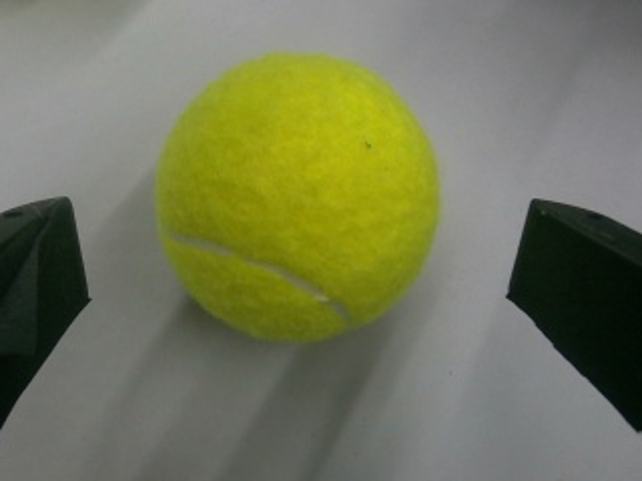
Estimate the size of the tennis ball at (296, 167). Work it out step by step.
Real size ≈ 5.8 cm
Endpoints: (296, 55), (296, 339)
Size in the image = 339 − 55 = 284 px
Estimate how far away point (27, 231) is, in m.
0.07
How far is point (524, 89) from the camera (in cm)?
17.0
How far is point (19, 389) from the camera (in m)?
0.07
